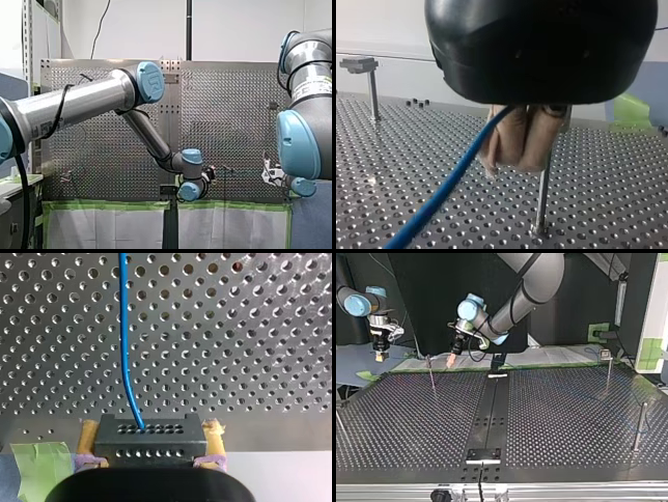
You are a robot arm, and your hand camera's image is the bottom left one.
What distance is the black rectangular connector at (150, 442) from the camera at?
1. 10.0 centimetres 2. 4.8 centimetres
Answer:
1.
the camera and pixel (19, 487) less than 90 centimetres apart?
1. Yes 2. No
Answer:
1.
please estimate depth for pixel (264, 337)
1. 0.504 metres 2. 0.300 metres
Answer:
2.
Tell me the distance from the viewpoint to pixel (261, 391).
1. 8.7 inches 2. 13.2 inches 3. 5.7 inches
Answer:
2.
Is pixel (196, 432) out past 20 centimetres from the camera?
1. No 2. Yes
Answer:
1.
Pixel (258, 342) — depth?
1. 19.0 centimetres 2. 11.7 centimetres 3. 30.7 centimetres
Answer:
3.
